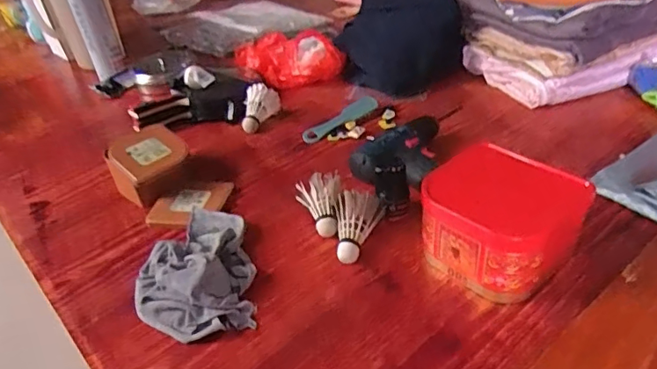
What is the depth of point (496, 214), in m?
0.509
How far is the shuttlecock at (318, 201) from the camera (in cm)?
65.5
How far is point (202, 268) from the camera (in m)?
0.581
